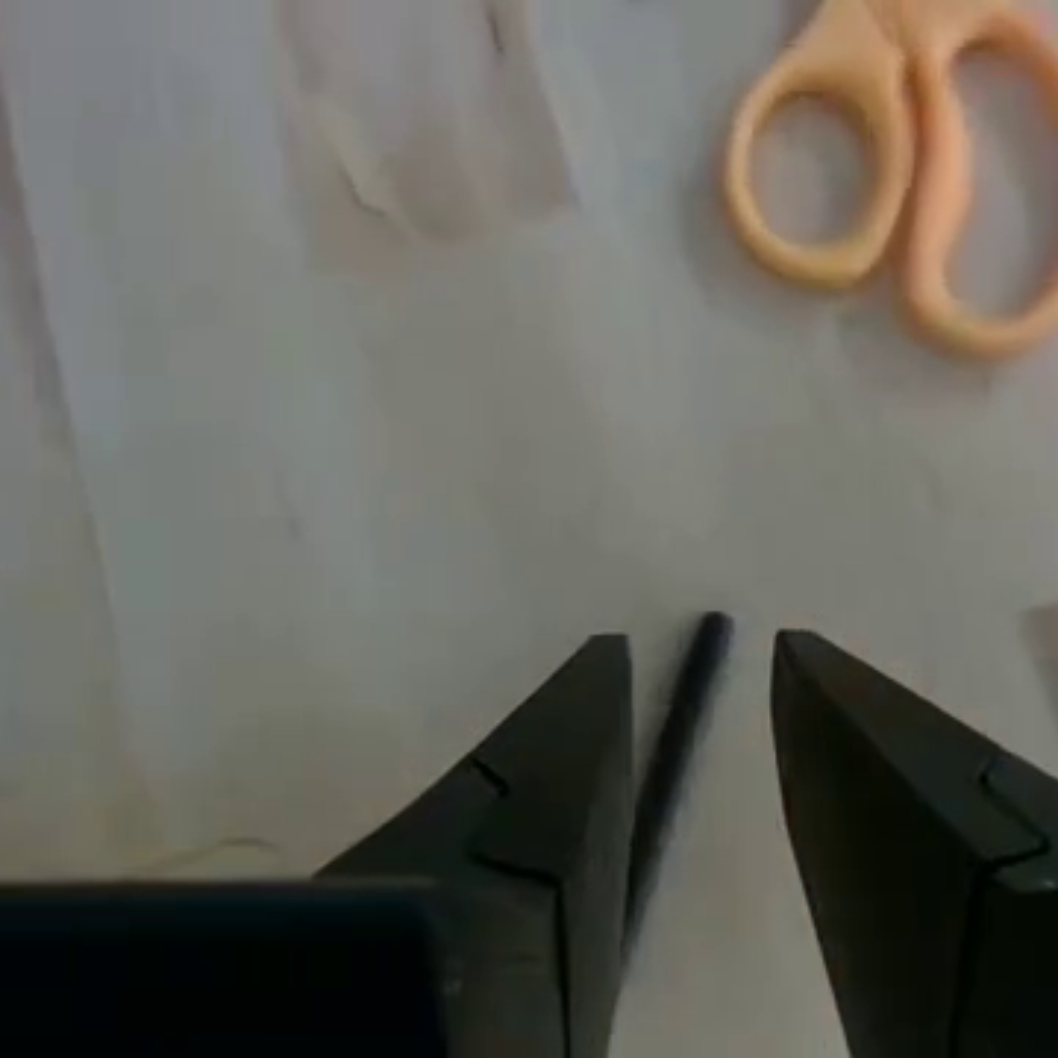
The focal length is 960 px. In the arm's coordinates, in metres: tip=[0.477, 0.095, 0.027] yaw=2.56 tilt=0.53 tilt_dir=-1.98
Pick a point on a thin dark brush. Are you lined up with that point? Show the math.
Thin dark brush: at (683, 724)
Where the gripper would land: (727, 692)
Error right in the image ~ -0.006 m
Error up in the image ~ -0.004 m
Image right, in the arm's axes = (cos(yaw), sin(yaw)) = (cos(2.56), sin(2.56)) = (-0.836, 0.549)
Image up, in the arm's axes = (-sin(yaw), cos(yaw)) = (-0.549, -0.836)
Move = error right * image right + error up * image up = -0.006 * (-0.836, 0.549) + (-0.004) * (-0.549, -0.836) = (0.007, 0.000) m
New position = tip + move = (0.477, 0.095) + (0.007, 0.000) = (0.484, 0.095) m
Length of the move = sqrt(0.007**2 + 0.000**2) = 0.007 m
Lined up (within 0.02 m)? 0.007 < 0.02, so yes
